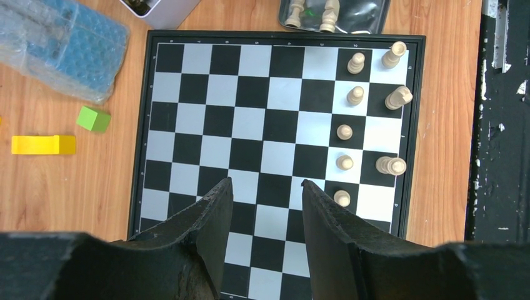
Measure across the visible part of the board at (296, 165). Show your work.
Real span ≈ 31.3 cm
Edge pixels: (136, 154), (411, 173)
Span in the image = sqrt((411 - 136)^2 + (173 - 154)^2) = 276 px
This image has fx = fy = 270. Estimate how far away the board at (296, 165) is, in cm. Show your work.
Distance = focal length * real span / span in the image = 270 * 31.3 / 276 = 30.6 cm
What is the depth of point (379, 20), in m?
0.30
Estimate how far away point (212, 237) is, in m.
0.09
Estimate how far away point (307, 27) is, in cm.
30.9
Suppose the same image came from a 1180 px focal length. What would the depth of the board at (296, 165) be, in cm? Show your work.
Distance = focal length * real span / span in the image = 1180 * 31.3 / 276 = 133.8 cm
